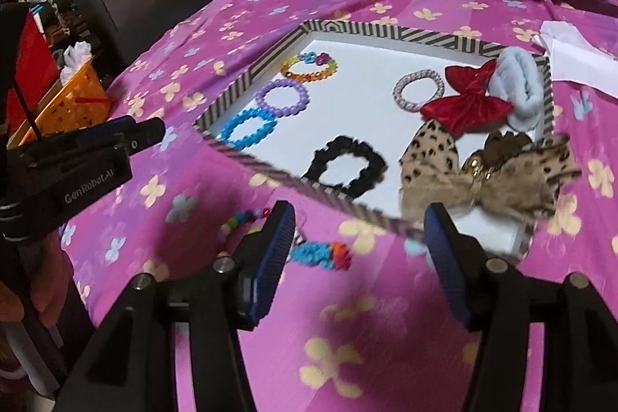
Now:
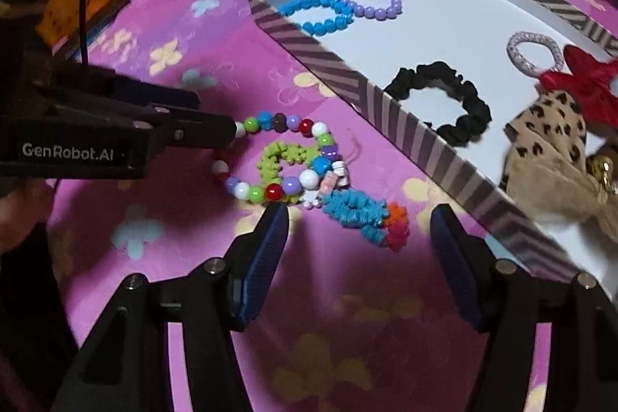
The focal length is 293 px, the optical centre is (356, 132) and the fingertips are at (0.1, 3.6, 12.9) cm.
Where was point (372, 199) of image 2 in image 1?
[320, 243]
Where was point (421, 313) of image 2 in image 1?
[376, 304]
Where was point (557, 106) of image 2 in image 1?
[429, 134]
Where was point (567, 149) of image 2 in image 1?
[442, 162]
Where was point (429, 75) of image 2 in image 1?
[336, 148]
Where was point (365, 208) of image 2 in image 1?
[317, 251]
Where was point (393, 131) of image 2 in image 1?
[320, 198]
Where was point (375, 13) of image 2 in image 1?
[290, 111]
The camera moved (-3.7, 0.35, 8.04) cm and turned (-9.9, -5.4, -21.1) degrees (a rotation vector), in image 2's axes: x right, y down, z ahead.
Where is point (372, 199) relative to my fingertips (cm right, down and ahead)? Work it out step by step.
In image 1: (320, 243)
Lens distortion: too large to triangulate
Estimated depth ≈ 13.8 cm
Right of the camera = (x - centre x) · depth / focal length = (372 - 356) · 13.8 / 293 = 0.8 cm
Down from the camera = (y - centre y) · depth / focal length = (199 - 132) · 13.8 / 293 = 3.2 cm
From the fingertips = (right, down, depth) - fingertips = (0.8, 3.2, 13.8) - (0.1, 3.6, 12.9) = (0.7, -0.4, 0.9) cm
Between the fingers? maybe
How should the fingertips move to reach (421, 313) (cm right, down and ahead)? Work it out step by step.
In image 1: (376, 304)
Lens distortion: too large to triangulate
Estimated depth ≈ 11.4 cm
Right of the camera ≈ 3.0 cm
Down from the camera ≈ 8.3 cm
From the fingertips = (right, down, depth) - fingertips = (3.0, 8.3, 11.4) - (0.1, 3.6, 12.9) = (2.9, 4.7, -1.5) cm
Between the fingers? no
